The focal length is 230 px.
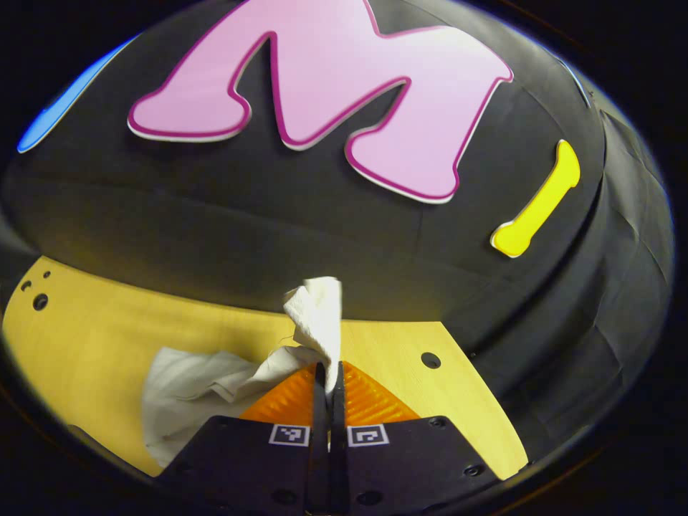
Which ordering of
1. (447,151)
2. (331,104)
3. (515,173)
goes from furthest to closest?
(515,173)
(447,151)
(331,104)

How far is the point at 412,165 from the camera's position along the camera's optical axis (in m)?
0.203

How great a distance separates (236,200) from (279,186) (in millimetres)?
44

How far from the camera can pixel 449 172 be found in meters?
0.216

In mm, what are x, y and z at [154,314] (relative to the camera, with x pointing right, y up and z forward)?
(-330, -111, 288)

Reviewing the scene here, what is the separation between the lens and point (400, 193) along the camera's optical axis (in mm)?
228

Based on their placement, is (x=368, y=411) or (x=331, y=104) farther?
(x=331, y=104)

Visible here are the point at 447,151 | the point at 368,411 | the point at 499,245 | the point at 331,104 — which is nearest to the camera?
the point at 368,411

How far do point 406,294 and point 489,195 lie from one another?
24.0cm

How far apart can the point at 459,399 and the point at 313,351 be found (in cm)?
45.0

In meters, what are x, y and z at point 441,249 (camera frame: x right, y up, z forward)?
(0.141, 0.015, 0.311)

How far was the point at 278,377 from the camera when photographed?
0.448ft

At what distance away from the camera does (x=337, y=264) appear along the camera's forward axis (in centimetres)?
29.2

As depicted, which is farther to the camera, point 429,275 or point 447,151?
point 429,275

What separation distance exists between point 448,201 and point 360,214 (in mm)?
111

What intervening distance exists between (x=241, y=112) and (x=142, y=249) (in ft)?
0.718

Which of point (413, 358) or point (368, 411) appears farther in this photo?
point (413, 358)

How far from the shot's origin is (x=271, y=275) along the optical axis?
0.289 m

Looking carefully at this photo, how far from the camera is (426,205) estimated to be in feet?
0.809

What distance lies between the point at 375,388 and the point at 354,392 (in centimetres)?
1.1

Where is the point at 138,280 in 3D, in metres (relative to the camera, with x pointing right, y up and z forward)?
(-0.319, -0.038, 0.250)

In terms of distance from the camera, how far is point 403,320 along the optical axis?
20.37 inches

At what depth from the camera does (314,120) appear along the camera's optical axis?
0.153m
